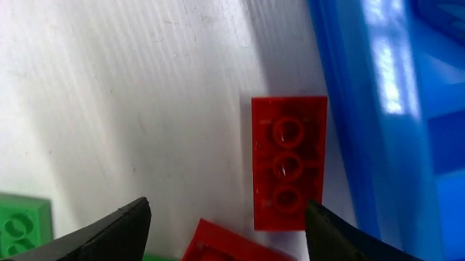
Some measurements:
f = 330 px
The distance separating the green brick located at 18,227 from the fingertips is 12.2cm.
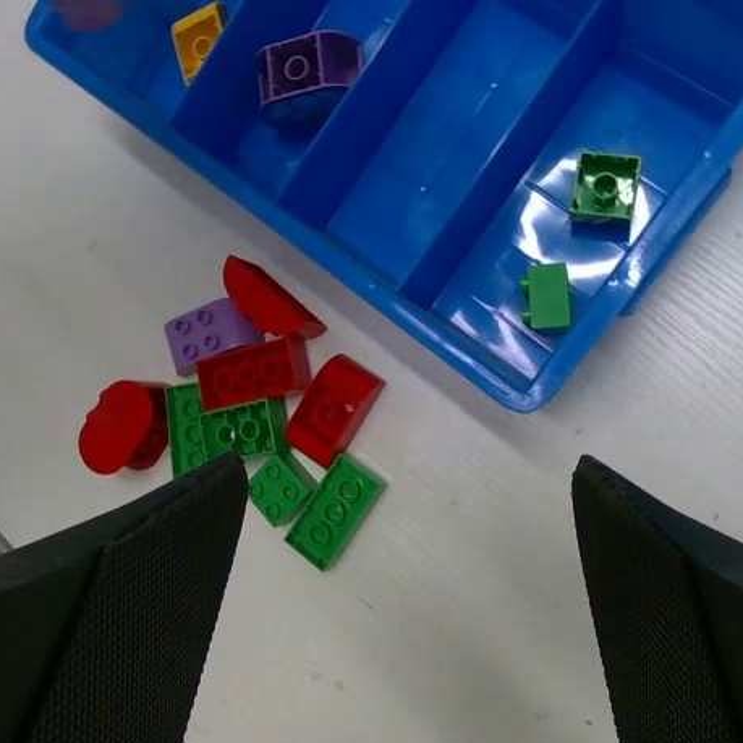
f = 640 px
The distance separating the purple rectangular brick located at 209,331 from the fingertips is 27.3cm.
